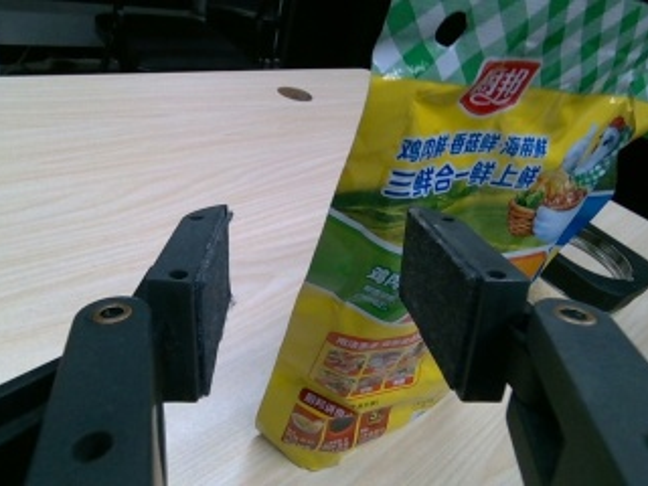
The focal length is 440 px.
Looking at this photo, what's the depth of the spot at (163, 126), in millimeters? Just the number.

432

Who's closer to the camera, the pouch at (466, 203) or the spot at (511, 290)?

spot at (511, 290)

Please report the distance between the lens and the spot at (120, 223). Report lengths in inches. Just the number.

11.9

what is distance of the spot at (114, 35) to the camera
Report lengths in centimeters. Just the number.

113.3

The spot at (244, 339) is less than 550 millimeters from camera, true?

Yes.

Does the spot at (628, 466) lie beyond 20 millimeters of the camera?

Yes.

